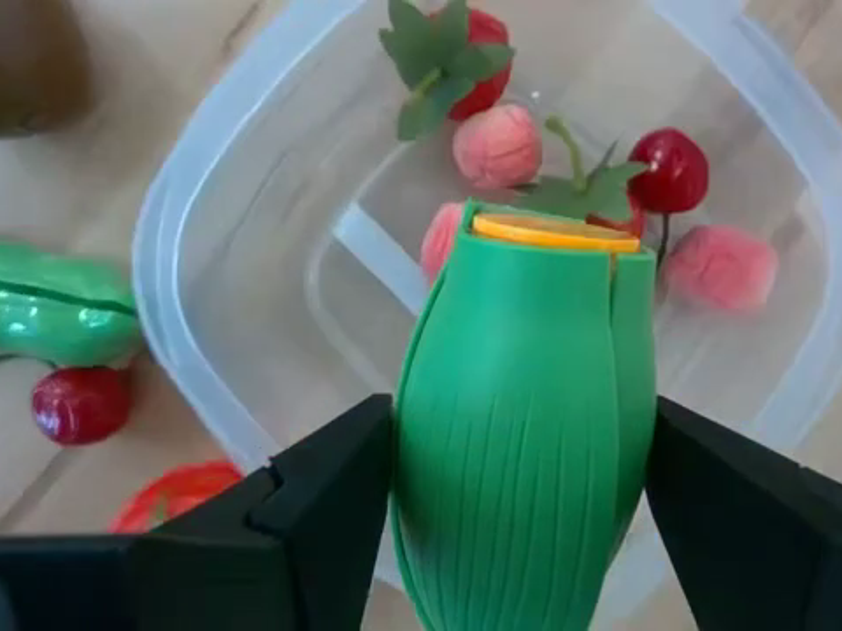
- Coming at the green pod from the side opposite the gripper: is that from the right or left in the image?
- Left
- Reading the photo left to right like a line of English text, do you come to the green pod after or before the photo's centre?
- Before
- If the tupperware were moved to the opposite side of the gripper, would it then be to the left of the gripper from the camera's view?
- No
- In a selfie-style mirrored version of this photo, is the tupperware on the left side?
- No
